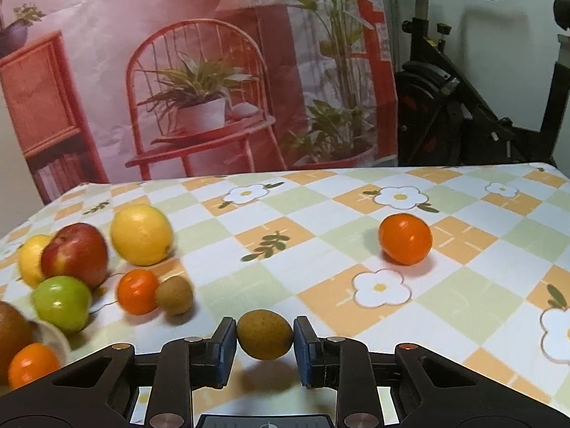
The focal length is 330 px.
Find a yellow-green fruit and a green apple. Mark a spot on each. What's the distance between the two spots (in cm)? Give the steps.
Yellow-green fruit: at (263, 332), depth ≈ 13.5 cm
Green apple: at (62, 300), depth ≈ 20.9 cm
Gap in the image plane ≈ 14.9 cm
Depth gap = 20.9 - 13.5 = 7.4 cm
Straight-line distance = sqrt(gap in the image plane^2 + depth gap^2) = sqrt(14.9^2 + 7.4^2) = 16.6 cm
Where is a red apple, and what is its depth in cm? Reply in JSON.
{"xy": [76, 252], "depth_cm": 24.6}
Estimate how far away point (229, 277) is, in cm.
25.7
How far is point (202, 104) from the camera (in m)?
0.865
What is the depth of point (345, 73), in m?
0.982
